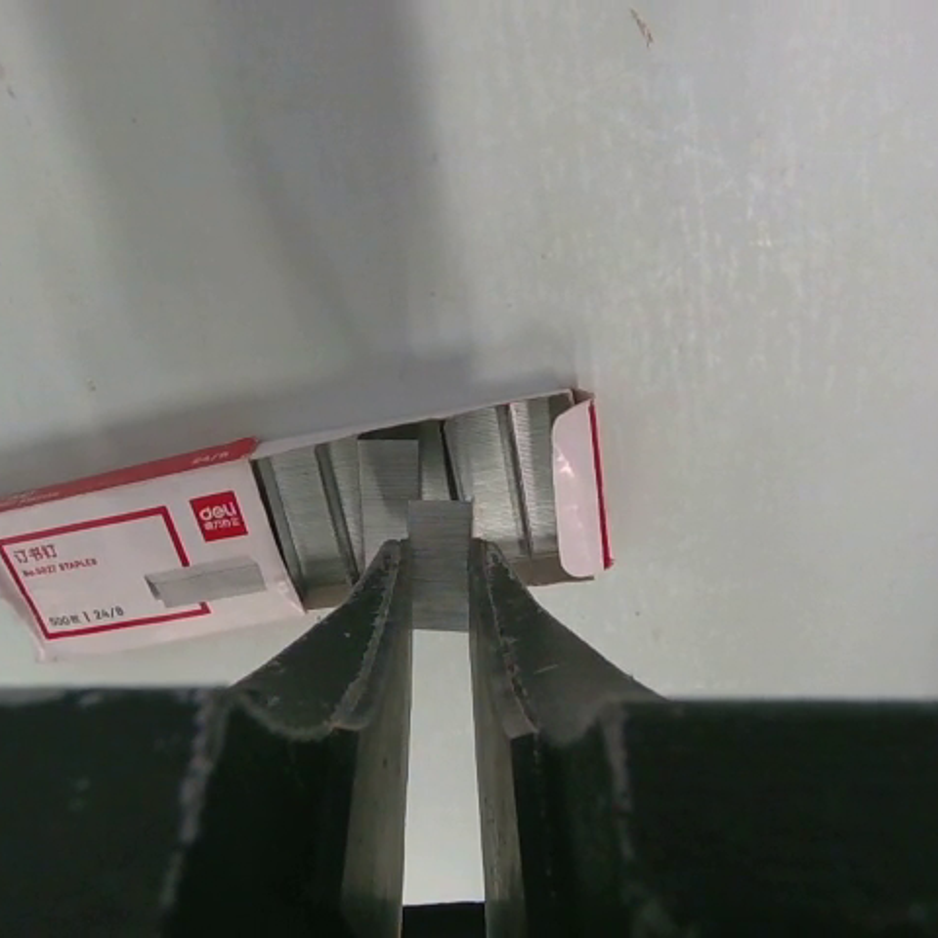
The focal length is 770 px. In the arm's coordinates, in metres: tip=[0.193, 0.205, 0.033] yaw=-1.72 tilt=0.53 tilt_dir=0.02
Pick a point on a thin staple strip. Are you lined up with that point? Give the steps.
Thin staple strip: pixel (440, 524)
Going straight down, the gripper lands at: (442, 560)
Error right in the image: about 0.000 m
Error up in the image: about 0.007 m
Image right, in the arm's axes = (cos(yaw), sin(yaw)) = (cos(-1.72), sin(-1.72)) = (-0.149, -0.989)
Image up, in the arm's axes = (-sin(yaw), cos(yaw)) = (0.989, -0.149)
Move = error right * image right + error up * image up = 0.000 * (-0.149, -0.989) + 0.007 * (0.989, -0.149) = (0.007, -0.001) m
Target = tip + move = (0.193, 0.205) + (0.007, -0.001) = (0.200, 0.204) m
Distance to move = sqrt(0.007^2 + (-0.001)^2) = 0.007 m
Lined up (within 0.02 m)? 0.007 < 0.02, so yes
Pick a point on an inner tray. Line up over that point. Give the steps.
Inner tray: pixel (503, 471)
Going straight down, the gripper lands at: (442, 560)
Error right in the image: about 0.011 m
Error up in the image: about 0.012 m
Image right, in the arm's axes = (cos(yaw), sin(yaw)) = (cos(-1.72), sin(-1.72)) = (-0.149, -0.989)
Image up, in the arm's axes = (-sin(yaw), cos(yaw)) = (0.989, -0.149)
Move = error right * image right + error up * image up = 0.011 * (-0.149, -0.989) + 0.012 * (0.989, -0.149) = (0.010, -0.013) m
Target = tip + move = (0.193, 0.205) + (0.010, -0.013) = (0.203, 0.192) m
Distance to move = sqrt(0.010^2 + (-0.013)^2) = 0.016 m
Lined up already (within 0.02 m)? 0.016 < 0.02, so yes
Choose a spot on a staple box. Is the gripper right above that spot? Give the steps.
Staple box: pixel (137, 557)
Going straight down, the gripper lands at: (442, 560)
Error right in the image: about -0.065 m
Error up in the image: about -0.005 m
Image right, in the arm's axes = (cos(yaw), sin(yaw)) = (cos(-1.72), sin(-1.72)) = (-0.149, -0.989)
Image up, in the arm's axes = (-sin(yaw), cos(yaw)) = (0.989, -0.149)
Move = error right * image right + error up * image up = -0.065 * (-0.149, -0.989) + (-0.005) * (0.989, -0.149) = (0.005, 0.065) m
Target = tip + move = (0.193, 0.205) + (0.005, 0.065) = (0.198, 0.270) m
Distance to move = sqrt(0.005^2 + 0.065^2) = 0.065 m
Lined up (within 0.02 m)? 0.065 >= 0.02, so no
